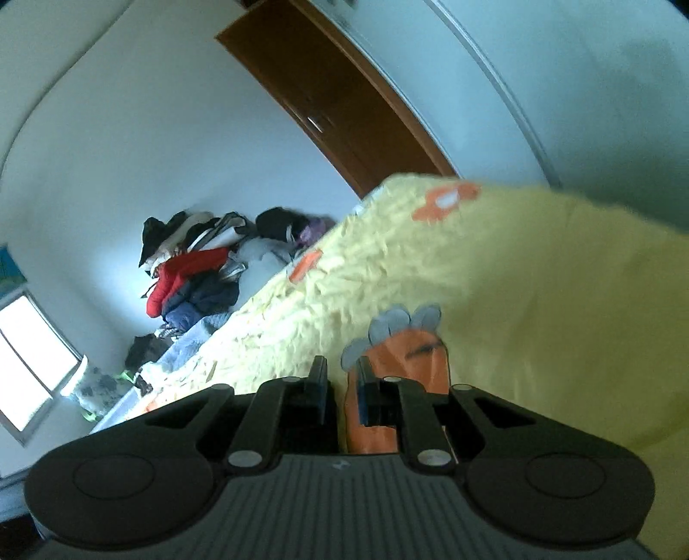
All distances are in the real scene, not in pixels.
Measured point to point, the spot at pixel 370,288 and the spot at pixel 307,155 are 2.14 m apart.
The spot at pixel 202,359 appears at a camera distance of 0.68 m.
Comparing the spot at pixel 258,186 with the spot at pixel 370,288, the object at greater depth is the spot at pixel 258,186.
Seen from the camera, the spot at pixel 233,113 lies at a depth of 2.04 m.
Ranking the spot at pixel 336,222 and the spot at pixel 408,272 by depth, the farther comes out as the spot at pixel 336,222.
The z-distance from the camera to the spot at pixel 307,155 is 2.22 m.
